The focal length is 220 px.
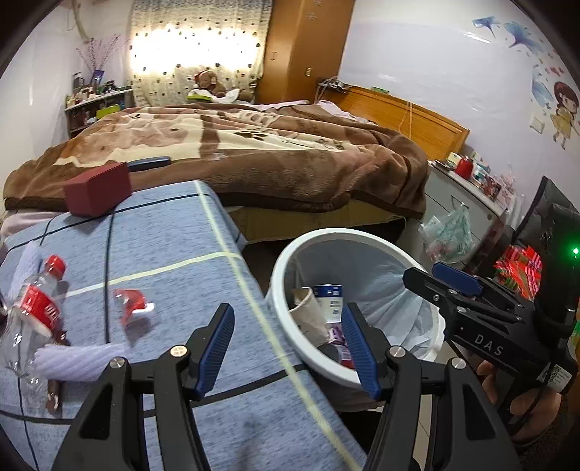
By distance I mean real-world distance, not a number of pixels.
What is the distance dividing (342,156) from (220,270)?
2.234 ft

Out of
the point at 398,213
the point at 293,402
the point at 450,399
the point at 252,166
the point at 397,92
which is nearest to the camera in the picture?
the point at 450,399

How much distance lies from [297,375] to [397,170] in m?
0.84

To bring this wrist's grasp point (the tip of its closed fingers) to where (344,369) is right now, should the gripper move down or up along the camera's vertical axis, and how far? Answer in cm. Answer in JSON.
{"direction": "down", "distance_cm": 7.4}

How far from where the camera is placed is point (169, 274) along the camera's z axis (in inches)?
8.89

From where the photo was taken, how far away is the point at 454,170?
74.2 centimetres

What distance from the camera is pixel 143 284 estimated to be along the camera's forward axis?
8.18 inches

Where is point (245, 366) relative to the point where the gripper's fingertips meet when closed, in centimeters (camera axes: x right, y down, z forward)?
(-3.6, 6.6, 4.2)

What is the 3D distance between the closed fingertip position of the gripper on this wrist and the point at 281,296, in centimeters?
10.0

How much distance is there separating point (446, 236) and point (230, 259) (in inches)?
35.29

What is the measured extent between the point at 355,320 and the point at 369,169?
2.476 feet

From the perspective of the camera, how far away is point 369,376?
0.07 m

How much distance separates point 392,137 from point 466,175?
0.42 m

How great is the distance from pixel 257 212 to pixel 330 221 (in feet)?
0.89

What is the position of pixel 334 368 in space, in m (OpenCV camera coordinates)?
(0.043, 0.106, 0.178)

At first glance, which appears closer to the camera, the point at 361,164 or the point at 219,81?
the point at 361,164

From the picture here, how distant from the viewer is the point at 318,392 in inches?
6.53

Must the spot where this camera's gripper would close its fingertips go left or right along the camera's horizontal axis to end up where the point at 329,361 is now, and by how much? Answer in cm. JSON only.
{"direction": "right", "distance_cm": 3.9}

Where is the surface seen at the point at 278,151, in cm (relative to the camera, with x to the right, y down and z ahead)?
(-2.7, -31.0, 65.6)

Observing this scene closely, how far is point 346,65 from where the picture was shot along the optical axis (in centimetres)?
152.7

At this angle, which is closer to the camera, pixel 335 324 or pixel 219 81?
pixel 335 324

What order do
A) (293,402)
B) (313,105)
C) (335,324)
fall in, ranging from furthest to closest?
(313,105) > (335,324) > (293,402)

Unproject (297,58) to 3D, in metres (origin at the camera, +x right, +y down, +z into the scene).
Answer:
(0.091, -1.688, 1.421)

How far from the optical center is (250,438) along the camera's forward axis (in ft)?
0.41

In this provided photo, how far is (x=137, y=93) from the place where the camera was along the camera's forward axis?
1.45m

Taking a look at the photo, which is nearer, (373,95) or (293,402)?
(293,402)

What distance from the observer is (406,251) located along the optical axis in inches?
40.28
